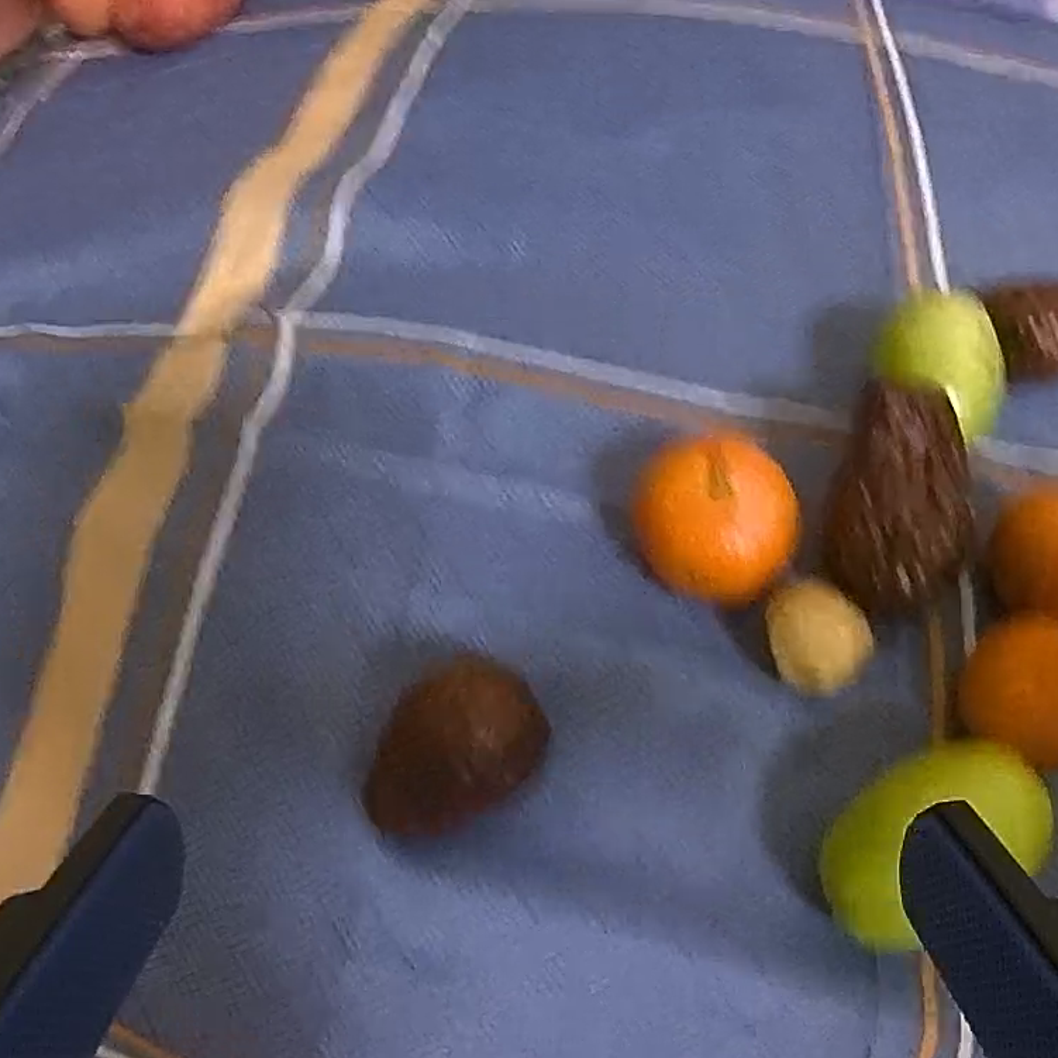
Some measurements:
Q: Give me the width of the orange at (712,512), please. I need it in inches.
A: Looks like 1.5 in.
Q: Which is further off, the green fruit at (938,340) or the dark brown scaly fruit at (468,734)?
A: That's the green fruit.
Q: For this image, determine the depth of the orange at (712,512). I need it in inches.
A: Roughly 7.5 in.
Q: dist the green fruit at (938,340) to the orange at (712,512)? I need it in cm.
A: Around 7.9 cm.
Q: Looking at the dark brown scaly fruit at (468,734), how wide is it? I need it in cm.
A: That'd be about 3.0 cm.
